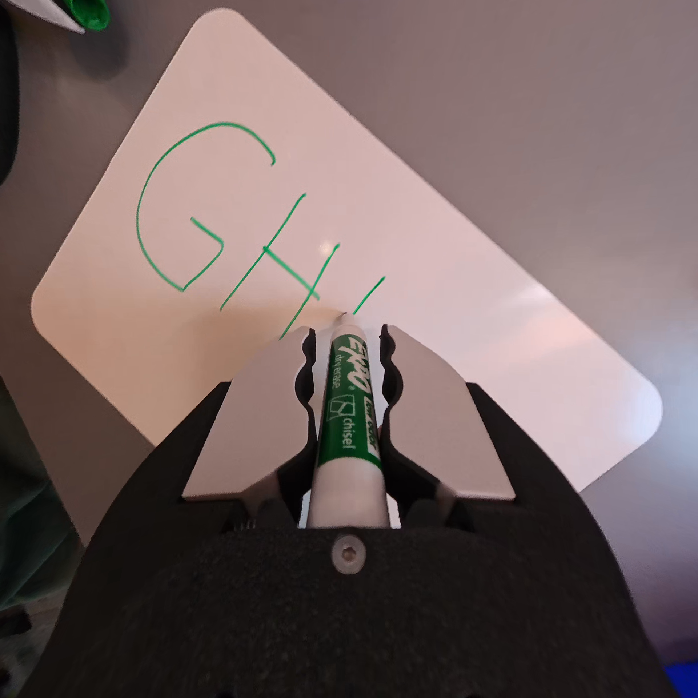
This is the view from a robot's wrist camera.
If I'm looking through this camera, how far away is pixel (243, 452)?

It's 7.1cm away.

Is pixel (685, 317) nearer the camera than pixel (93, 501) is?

Yes.

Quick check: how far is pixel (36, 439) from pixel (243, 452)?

They're about 25.1cm apart.

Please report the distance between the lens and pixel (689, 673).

I'd say 15.3cm.

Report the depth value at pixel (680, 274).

It's roughly 13.8cm from the lens.

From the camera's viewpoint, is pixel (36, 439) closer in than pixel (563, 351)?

No.

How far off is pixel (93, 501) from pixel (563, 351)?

My estimate is 32.0cm.

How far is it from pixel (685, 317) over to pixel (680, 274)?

Straight line: 2.1cm.

